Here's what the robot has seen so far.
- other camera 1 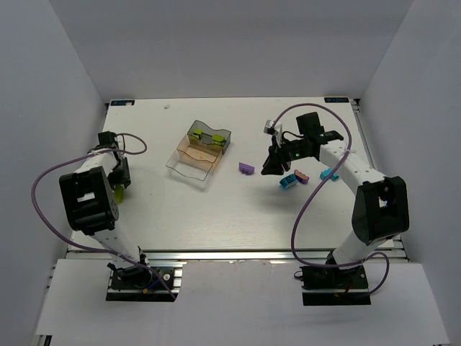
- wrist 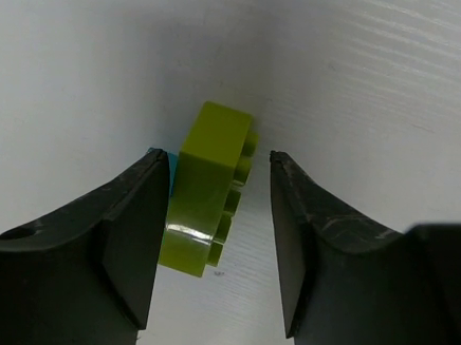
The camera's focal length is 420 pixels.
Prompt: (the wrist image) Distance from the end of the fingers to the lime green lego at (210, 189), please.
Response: 1.3 centimetres, roughly.

